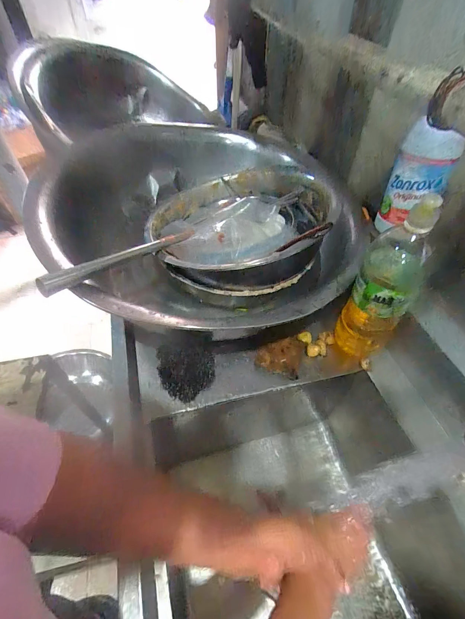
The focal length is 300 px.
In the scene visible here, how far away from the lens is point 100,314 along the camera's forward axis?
2.035m

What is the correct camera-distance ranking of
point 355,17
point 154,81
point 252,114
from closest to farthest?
1. point 355,17
2. point 252,114
3. point 154,81

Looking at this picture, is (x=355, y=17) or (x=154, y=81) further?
(x=154, y=81)

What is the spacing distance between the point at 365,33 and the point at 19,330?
228.1cm

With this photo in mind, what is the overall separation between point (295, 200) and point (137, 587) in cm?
67.2

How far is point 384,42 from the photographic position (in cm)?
60.2

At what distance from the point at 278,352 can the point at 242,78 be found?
94.7 centimetres

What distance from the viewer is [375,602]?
52.9 centimetres

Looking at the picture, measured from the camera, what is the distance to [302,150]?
87.7 centimetres

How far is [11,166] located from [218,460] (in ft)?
5.506

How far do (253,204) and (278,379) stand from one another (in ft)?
1.232

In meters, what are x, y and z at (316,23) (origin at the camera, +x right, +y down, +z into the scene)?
(0.224, -0.764, 0.800)

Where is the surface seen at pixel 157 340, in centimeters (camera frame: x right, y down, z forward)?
(-13.7, 5.8, 54.9)

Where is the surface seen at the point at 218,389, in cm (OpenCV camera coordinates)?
(-2.4, 13.7, 50.8)

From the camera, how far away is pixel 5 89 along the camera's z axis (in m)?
1.760

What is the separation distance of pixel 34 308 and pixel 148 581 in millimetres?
2053

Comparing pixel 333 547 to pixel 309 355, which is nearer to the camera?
pixel 333 547

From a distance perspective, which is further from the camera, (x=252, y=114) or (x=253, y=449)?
(x=252, y=114)

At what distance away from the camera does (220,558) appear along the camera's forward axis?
0.942 feet

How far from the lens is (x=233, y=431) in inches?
26.41

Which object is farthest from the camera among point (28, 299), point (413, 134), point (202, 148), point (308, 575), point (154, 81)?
point (28, 299)

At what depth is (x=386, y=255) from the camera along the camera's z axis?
1.620ft

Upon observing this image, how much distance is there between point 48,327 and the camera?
2.029 m
